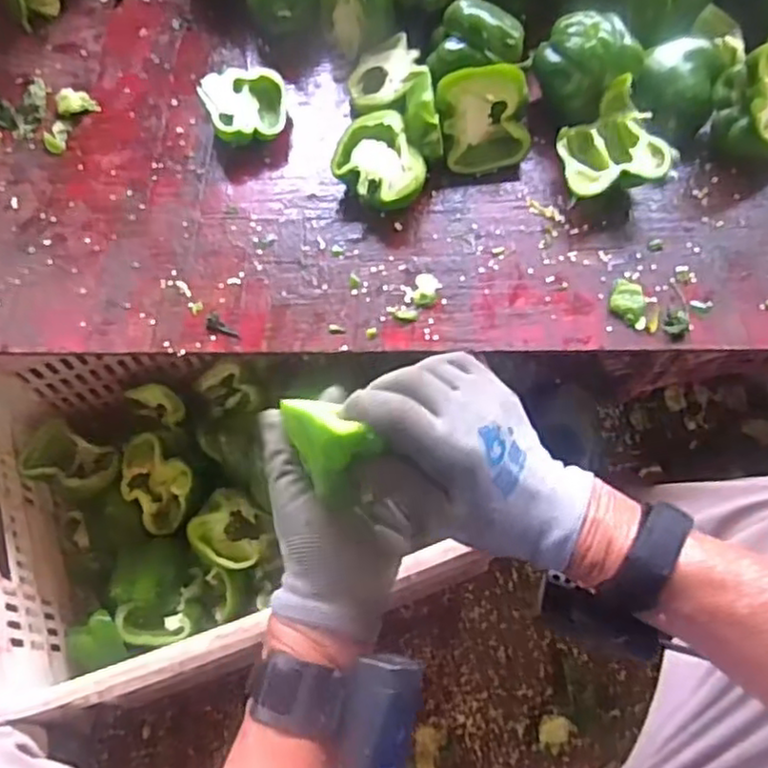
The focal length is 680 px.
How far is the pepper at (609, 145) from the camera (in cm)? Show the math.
Edge pixels: (571, 198), (667, 141)
Physical size ≈ 10.3 cm
Size in the image = √((667 - 571)² + (198 - 141)²) = 112 px
Depth = focal length · physical size / size in the image = 680 · 10.3 / 112 = 62.5 cm
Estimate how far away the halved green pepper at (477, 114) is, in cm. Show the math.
Edge pixels: (485, 65), (485, 176)
Physical size ≈ 10.6 cm
Size in the image = 176 - 65 = 111 px
Depth = focal length · physical size / size in the image = 680 · 10.6 / 111 = 64.9 cm
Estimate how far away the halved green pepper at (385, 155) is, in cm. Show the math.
Edge pixels: (379, 109), (379, 212)
Physical size ≈ 9.6 cm
Size in the image = 212 - 109 = 103 px
Depth = focal length · physical size / size in the image = 680 · 9.6 / 103 = 63.4 cm
